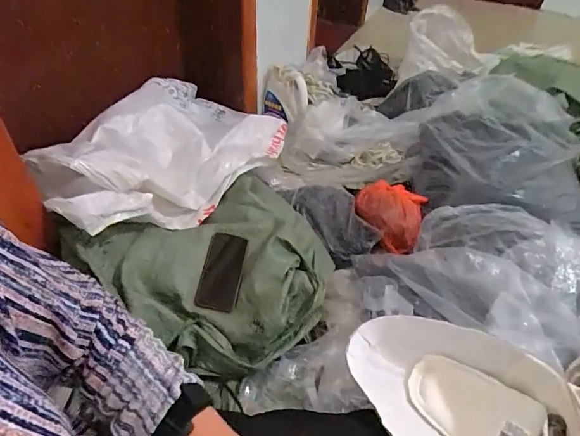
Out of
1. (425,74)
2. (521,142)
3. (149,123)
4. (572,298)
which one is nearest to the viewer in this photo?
(572,298)

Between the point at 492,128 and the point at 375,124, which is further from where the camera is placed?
the point at 375,124

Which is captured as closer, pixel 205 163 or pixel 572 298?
pixel 572 298

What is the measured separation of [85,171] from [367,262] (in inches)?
23.99

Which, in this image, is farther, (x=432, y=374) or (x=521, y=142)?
(x=521, y=142)

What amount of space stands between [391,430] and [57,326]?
330 millimetres

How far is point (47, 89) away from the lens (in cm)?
97.9

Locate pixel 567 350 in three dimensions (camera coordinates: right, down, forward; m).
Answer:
(0.511, 0.244, 0.746)

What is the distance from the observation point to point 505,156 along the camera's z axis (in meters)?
1.203

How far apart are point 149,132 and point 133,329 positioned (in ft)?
2.314

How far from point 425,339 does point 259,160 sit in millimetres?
726

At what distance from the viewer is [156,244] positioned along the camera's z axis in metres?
0.844

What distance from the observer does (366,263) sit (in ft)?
2.987

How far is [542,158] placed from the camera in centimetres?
120.4

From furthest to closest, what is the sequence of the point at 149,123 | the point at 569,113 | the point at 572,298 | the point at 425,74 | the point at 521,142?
the point at 425,74, the point at 569,113, the point at 521,142, the point at 149,123, the point at 572,298

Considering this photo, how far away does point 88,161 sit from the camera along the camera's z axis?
769mm

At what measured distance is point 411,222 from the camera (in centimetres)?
105.4

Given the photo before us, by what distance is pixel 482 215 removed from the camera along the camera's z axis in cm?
102.1

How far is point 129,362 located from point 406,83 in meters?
1.602

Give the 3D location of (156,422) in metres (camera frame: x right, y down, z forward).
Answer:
(-0.106, 0.161, 0.320)

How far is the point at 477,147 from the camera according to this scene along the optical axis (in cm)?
125.8

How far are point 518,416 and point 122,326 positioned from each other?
40.7cm

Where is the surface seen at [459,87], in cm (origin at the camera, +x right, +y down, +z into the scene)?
(59.9, -46.3, 143.0)
